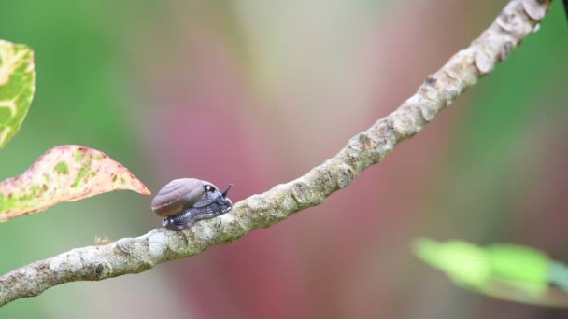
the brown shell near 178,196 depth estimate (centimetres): 33
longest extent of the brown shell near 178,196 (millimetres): 21
